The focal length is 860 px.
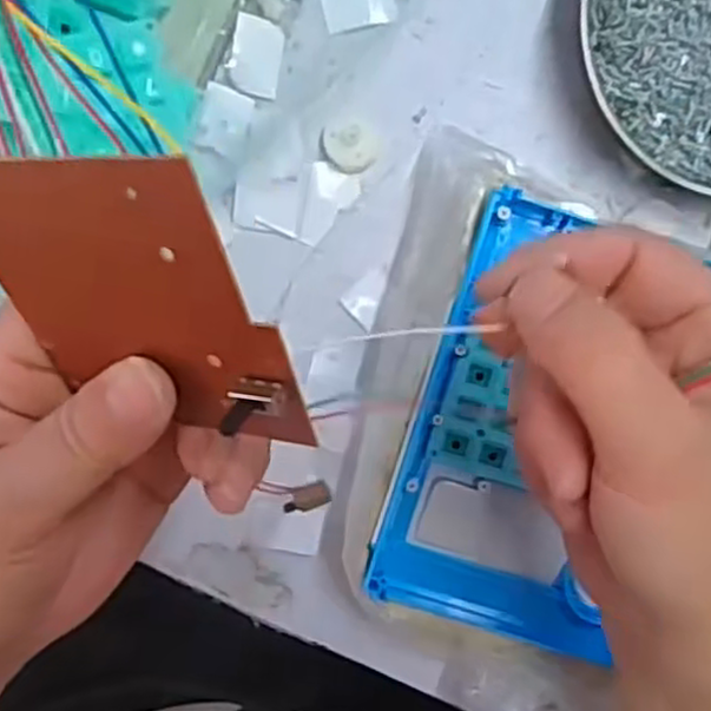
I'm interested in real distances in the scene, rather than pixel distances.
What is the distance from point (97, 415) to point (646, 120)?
249 mm

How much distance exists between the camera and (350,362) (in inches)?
14.59

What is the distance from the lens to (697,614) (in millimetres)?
208

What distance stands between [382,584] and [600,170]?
0.642 feet

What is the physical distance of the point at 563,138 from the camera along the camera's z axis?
0.370m

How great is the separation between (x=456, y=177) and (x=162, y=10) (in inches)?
5.25

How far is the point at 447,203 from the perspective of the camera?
0.345m

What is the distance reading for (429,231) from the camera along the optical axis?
348 mm

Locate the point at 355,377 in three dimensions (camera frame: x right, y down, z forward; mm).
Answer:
(1, 11, 370)

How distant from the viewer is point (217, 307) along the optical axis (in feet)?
0.601

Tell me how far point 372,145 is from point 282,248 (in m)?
0.056

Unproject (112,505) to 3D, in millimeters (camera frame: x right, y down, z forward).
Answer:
(-74, 47, 262)

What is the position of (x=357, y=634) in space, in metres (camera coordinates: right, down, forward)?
(0.002, 0.126, 0.373)

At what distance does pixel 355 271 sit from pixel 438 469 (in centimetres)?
9.1

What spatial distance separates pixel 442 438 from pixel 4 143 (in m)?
0.202

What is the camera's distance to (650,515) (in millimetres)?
205

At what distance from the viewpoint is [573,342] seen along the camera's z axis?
0.206 metres

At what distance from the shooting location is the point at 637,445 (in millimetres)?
204
